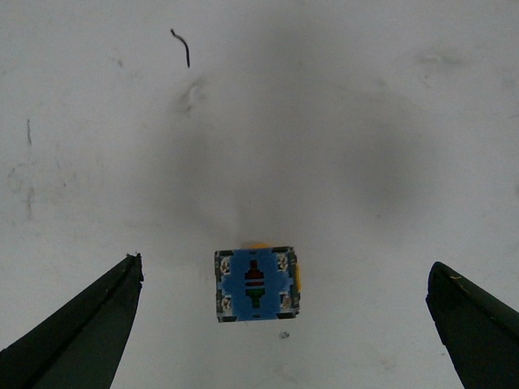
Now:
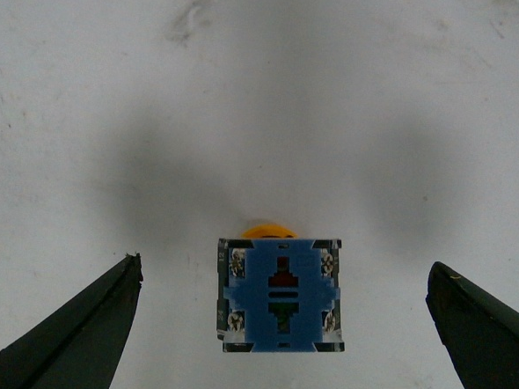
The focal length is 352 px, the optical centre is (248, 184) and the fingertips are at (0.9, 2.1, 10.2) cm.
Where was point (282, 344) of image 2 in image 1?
[255, 315]
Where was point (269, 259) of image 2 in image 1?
[244, 262]
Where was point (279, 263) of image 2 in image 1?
[251, 264]
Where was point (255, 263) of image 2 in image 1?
[236, 265]
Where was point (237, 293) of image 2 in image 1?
[226, 285]
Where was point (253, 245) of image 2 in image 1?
[233, 253]
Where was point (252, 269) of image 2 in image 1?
[234, 269]
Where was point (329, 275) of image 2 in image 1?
[284, 269]
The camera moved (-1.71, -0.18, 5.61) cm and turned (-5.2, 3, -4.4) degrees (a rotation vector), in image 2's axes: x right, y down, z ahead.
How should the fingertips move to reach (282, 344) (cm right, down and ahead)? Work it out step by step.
In image 1: (255, 315)
Lens distortion: small
With the camera's turn undone = (255, 315) rotated by (5.2, -3, 4.4) degrees = (228, 279)
Parallax in y = 279 - 344 = -65 px
Pixels from centre = 279 - 184 = 95 px
Depth = (focal length · move down - pixels from centre · move ahead) / parallax = (352 · (-0.18) - 95 · 5.61) / (-65) = (-63.36 - 532.95) / (-65) = -596.31 / (-65) = 9.2 cm
Right of the camera = (x - centre x) · depth / focal length = (282 - 248) · 9.2 / 352 = 0.9 cm
Down from the camera = (y - centre y) · depth / focal length = (344 - 184) · 9.2 / 352 = 4.2 cm
Offset = (right, down, depth) - fingertips = (0.9, 4.2, 9.2) - (0.9, 2.1, 10.2) = (0.0, 2.1, -1.0) cm
Between the fingers? maybe
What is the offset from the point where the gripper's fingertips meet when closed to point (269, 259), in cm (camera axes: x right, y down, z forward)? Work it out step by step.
In image 1: (244, 262)
Lens distortion: small
With the camera's turn undone = (244, 262) rotated by (5.2, -3, 4.4) degrees = (221, 228)
Parallax in x = 221 - 269 = -48 px
Pixels from centre = 221 - 248 = -27 px
Depth = (focal length · move right - pixels from centre · move ahead) / parallax = (352 · (-1.71) - (-27) · 5.61) / (-48) = (-601.92 - (-151.47)) / (-48) = -450.45 / (-48) = 9.4 cm
Right of the camera = (x - centre x) · depth / focal length = (269 - 248) · 9.4 / 352 = 0.6 cm
Down from the camera = (y - centre y) · depth / focal length = (259 - 184) · 9.4 / 352 = 2.0 cm
Offset = (right, down, depth) - fingertips = (0.6, 2.0, 9.4) - (0.9, 2.1, 10.2) = (-0.3, -0.1, -0.8) cm
Between the fingers? yes
